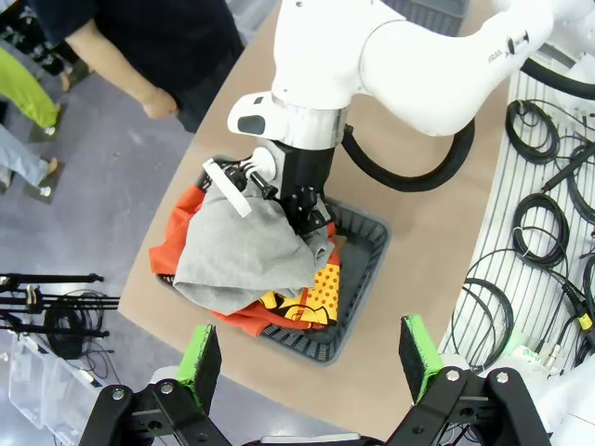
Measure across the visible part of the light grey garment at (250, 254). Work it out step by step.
Real size ≈ 14.9 cm
Opposite edges: (218, 312), (279, 205)
Apparent size = sqrt((279 - 218)^2 + (312 - 205)^2) = 123 px
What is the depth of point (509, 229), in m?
0.68
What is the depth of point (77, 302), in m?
1.13
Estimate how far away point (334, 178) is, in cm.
61.1
